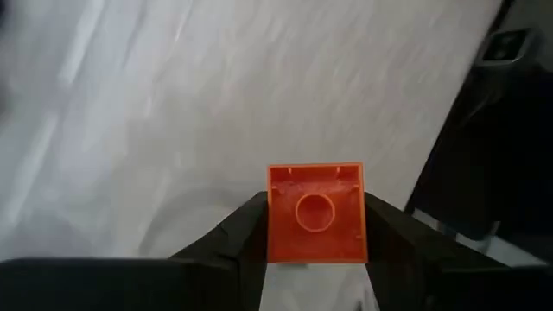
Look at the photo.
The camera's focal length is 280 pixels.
What's the z-distance of the small square orange-red brick at (315, 212) from the camera in centimeters? Approximately 9.4 centimetres
please estimate depth for the spot at pixel (233, 123)
Use centimeters. Approximately 25.9 centimetres
What depth does the camera see the spot at pixel (461, 174) at in centimeters? Approximately 37.7 centimetres
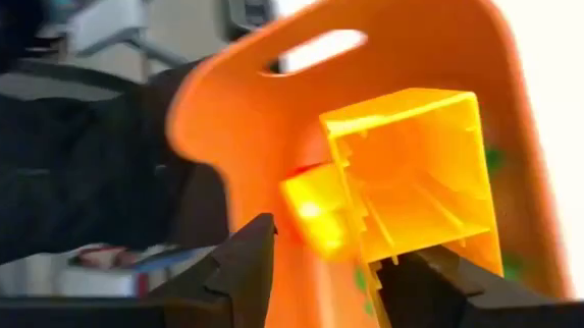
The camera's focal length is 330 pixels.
What's the z-distance of the spot at pixel (319, 51) from the camera in centimeters? Approximately 28.8 centimetres
please estimate depth for the spot at pixel (370, 69)
Use centimeters. Approximately 19.2 centimetres
What depth does the camera see the spot at pixel (99, 35) at in centimeters? Approximately 74.6 centimetres
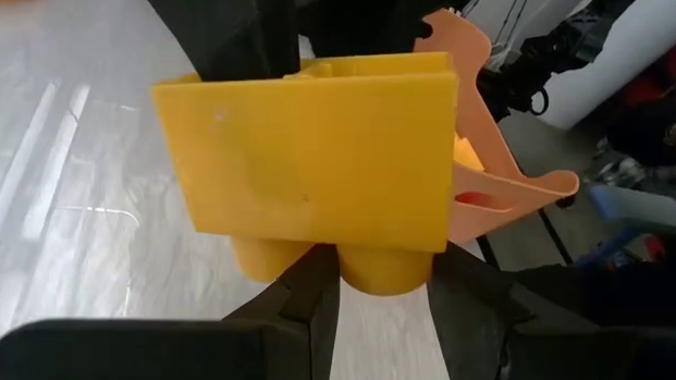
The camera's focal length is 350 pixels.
What's the z-distance of the brick at (312, 157) from the camera in centimeters? Approximately 6.9 centimetres
please estimate depth for the spot at pixel (287, 278)
Use centimeters. Approximately 7.6 centimetres
What depth does the camera see the spot at pixel (80, 327) at in centimeters? Approximately 3.7 centimetres
